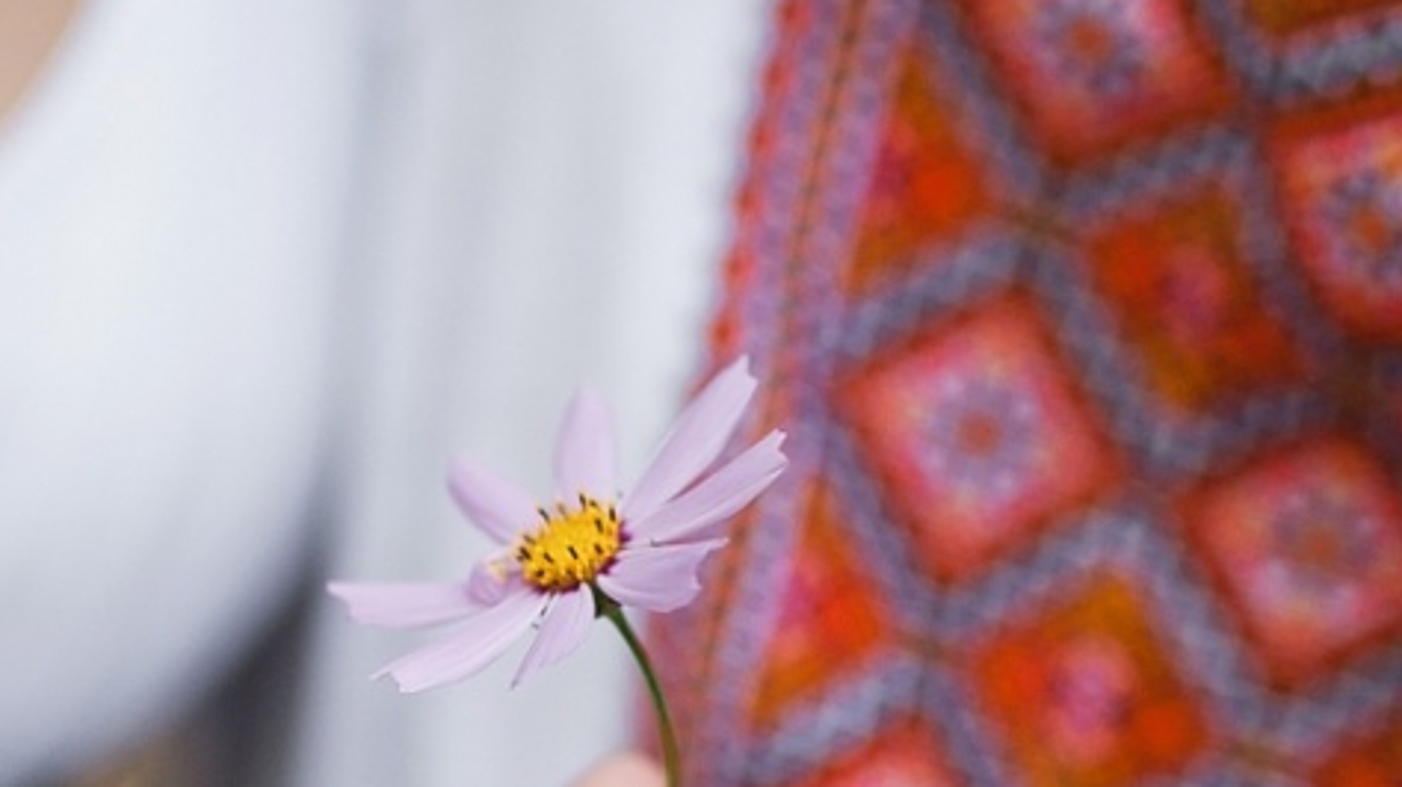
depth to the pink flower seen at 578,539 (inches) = 11
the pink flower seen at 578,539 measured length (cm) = 5
